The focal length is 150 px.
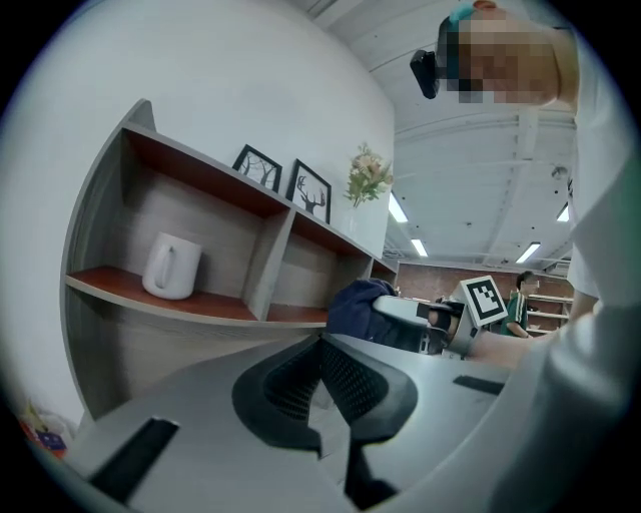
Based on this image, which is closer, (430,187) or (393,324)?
(393,324)

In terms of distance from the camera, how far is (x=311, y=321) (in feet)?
1.074

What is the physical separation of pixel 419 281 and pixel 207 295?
543.1cm

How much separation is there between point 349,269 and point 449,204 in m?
2.851

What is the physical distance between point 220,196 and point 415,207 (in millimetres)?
3176

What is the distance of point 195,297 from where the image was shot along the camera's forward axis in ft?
0.739

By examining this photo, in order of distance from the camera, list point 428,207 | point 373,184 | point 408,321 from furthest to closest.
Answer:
1. point 428,207
2. point 373,184
3. point 408,321

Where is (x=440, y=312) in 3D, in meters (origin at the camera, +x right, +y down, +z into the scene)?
(0.156, 0.073, 0.162)

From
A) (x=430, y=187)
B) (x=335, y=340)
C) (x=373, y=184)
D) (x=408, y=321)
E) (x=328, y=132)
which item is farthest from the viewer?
(x=430, y=187)

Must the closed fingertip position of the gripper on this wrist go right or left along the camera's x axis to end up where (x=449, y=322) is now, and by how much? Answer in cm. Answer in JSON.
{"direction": "right", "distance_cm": 15.3}

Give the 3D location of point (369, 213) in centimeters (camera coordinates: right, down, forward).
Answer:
(23.2, -20.8, 69.7)

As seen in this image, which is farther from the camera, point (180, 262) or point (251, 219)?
point (251, 219)

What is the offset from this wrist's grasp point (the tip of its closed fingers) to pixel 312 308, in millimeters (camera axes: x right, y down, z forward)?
(-34, 112, 361)

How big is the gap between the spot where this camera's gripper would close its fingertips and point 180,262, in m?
0.225

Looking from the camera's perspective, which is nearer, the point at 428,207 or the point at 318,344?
the point at 318,344

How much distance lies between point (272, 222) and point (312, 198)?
174 mm

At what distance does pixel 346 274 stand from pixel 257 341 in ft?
1.141

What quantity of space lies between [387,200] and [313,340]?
939 mm

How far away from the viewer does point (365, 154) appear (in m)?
0.395

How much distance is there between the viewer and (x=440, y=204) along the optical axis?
2219 millimetres

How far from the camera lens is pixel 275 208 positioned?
0.912 feet

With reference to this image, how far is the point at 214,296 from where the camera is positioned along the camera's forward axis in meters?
0.275

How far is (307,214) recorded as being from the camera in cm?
28.8

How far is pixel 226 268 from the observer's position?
304 millimetres

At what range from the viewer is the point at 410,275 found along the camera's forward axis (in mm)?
4681

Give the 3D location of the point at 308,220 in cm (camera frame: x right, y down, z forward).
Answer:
(-2.5, -7.3, 30.2)

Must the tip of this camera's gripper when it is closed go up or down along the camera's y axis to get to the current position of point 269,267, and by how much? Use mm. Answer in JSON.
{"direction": "up", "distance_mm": 35}
